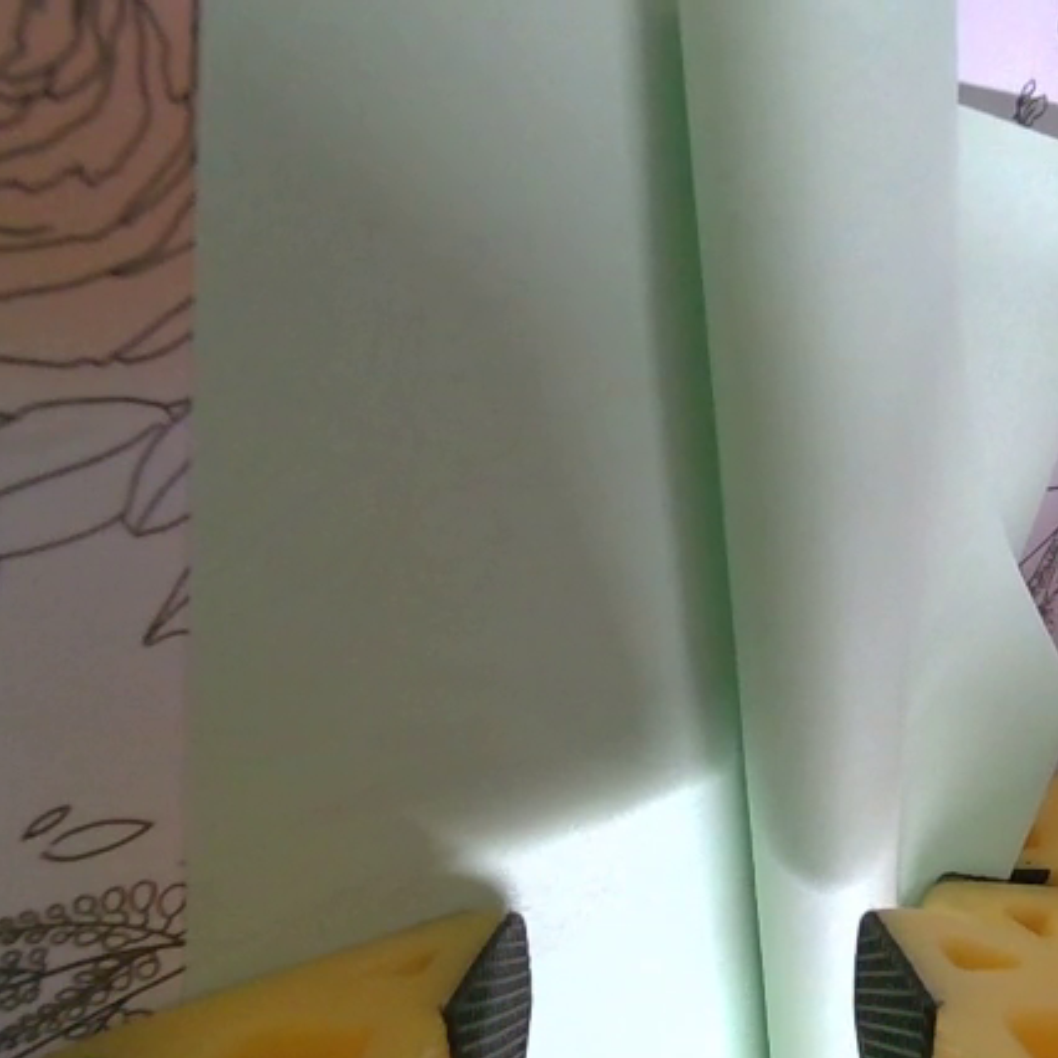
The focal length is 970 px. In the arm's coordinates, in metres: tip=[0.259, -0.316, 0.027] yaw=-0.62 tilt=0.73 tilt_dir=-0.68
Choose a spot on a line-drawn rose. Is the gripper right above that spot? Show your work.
Line-drawn rose: at (33, 147)
Spot straight below the gripper: (615, 885)
Error right in the picture ≈ -0.033 m
Error up in the picture ≈ 0.072 m
Picture right, in the arm's axes = (cos(yaw), sin(yaw)) = (cos(-0.62), sin(-0.62)) = (0.814, -0.581)
Picture up, in the arm's axes = (-sin(yaw), cos(yaw)) = (0.581, 0.814)
Move = error right · picture right + error up · picture up = -0.033 · (0.814, -0.581) + 0.072 · (0.581, 0.814) = (0.015, 0.078) m
Target = tip + move = (0.259, -0.316) + (0.015, 0.078) = (0.274, -0.238) m
Distance to move = √(0.015² + 0.078²) = 0.079 m
Lined up (within 0.02 m)? 0.079 ≥ 0.02, so no
